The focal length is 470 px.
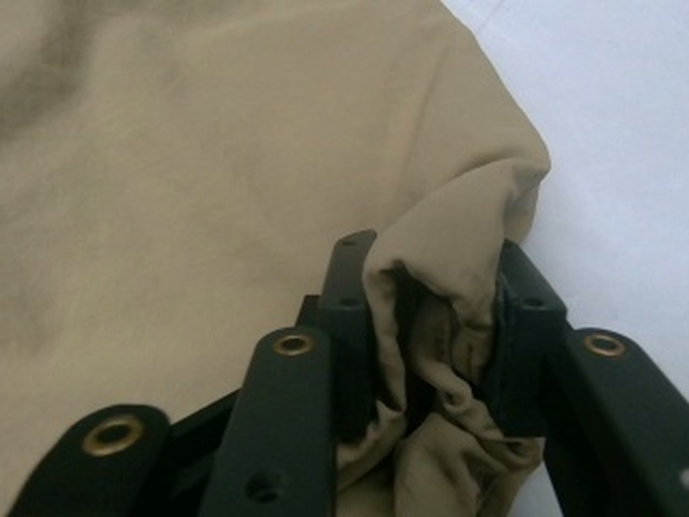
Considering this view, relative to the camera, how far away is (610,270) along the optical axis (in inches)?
4.39

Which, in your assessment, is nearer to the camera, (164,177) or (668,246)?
(668,246)

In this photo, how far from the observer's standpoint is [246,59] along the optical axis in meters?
0.170

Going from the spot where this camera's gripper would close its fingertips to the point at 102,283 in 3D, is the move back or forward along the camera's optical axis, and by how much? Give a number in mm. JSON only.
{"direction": "forward", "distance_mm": 23}

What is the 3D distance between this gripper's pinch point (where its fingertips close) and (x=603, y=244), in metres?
0.050

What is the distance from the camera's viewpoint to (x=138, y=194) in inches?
5.82

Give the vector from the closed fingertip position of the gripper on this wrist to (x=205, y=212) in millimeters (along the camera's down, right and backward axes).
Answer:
(-20, -59, -30)

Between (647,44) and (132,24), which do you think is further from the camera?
(132,24)

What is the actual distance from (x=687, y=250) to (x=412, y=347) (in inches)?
3.21

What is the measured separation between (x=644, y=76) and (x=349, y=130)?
9.9 centimetres

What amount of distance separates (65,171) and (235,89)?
2.37 inches

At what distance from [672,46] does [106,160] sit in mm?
194

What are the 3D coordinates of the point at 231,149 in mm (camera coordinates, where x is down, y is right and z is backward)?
(-35, -36, -153)

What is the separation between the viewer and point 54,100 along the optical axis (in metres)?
0.171

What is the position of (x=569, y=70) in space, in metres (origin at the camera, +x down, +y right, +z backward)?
(-0.063, 0.076, -0.151)

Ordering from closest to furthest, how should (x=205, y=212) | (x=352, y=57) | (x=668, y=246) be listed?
(x=668, y=246), (x=205, y=212), (x=352, y=57)

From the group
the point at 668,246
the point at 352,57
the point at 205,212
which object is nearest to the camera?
the point at 668,246

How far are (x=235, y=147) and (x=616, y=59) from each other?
0.430 ft

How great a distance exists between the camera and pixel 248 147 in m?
0.152

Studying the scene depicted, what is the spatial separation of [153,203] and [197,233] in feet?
0.063

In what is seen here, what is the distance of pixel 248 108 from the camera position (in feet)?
0.530

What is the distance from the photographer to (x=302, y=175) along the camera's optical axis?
0.470 ft

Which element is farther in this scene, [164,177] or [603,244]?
[164,177]

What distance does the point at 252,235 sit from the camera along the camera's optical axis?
0.444ft

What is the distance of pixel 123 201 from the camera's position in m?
0.148

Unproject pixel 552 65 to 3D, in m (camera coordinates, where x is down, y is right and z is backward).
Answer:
(-0.065, 0.070, -0.152)

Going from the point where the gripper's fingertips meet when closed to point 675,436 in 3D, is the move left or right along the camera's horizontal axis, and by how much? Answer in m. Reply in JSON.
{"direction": "right", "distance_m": 0.020}
